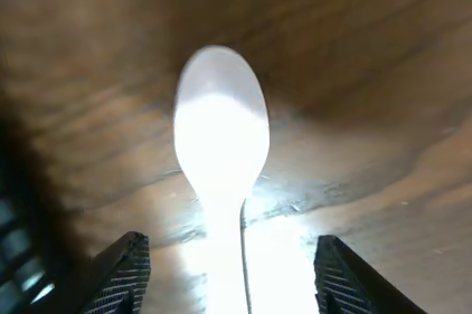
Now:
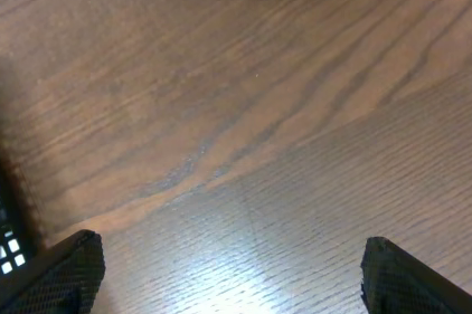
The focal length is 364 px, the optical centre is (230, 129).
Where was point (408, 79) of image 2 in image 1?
out of view
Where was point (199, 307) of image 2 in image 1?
out of view
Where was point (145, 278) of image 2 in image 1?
out of view
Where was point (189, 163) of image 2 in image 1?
[409, 151]
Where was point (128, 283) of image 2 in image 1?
out of view
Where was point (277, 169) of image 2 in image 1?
out of view
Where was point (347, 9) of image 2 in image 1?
out of view
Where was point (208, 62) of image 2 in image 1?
out of view
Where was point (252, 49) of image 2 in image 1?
out of view
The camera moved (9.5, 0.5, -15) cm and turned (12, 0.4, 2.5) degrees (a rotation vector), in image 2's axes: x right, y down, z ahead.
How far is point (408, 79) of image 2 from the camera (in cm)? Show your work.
Same point in image 1: out of view, so can't triangulate
Depth ≈ 25.9 cm
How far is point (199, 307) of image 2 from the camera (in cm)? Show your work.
Same point in image 1: out of view, so can't triangulate
Depth ≈ 27.9 cm
